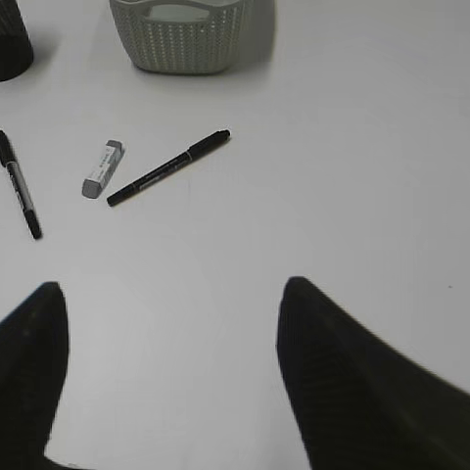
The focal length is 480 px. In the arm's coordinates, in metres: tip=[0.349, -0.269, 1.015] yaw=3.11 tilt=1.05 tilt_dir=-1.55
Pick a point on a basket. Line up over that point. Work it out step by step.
Basket: pixel (169, 36)
Going straight down, the gripper lands at: (201, 469)
Offset right in the image ~ -0.013 m
Offset up in the image ~ 0.373 m
Image right, in the arm's axes = (cos(yaw), sin(yaw)) = (cos(3.11), sin(3.11)) = (-1.000, 0.032)
Image up, in the arm's axes = (-sin(yaw), cos(yaw)) = (-0.032, -1.000)
Move = offset right * image right + offset up * image up = -0.013 * (-1.000, 0.032) + 0.373 * (-0.032, -1.000) = (0.001, -0.373) m
Goal = tip + move = (0.349, -0.269) + (0.001, -0.373) = (0.350, -0.642) m
Distance to move = sqrt(0.001**2 + (-0.373)**2) = 0.373 m
Lined up before moving (within 0.02 m)? 0.373 >= 0.02, so no
